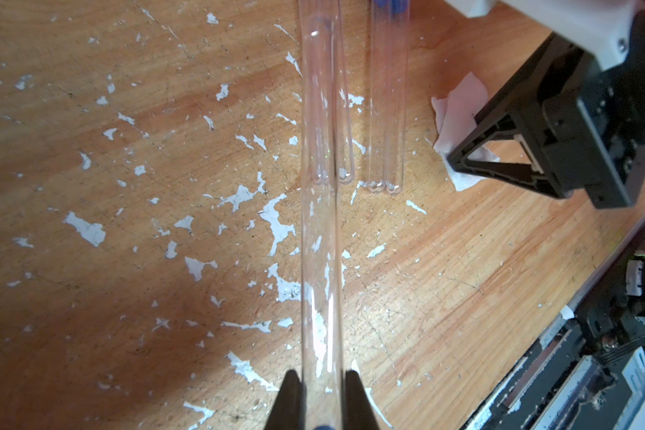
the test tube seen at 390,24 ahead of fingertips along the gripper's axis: 19.8 centimeters
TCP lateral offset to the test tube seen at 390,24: right: 5.0 centimeters
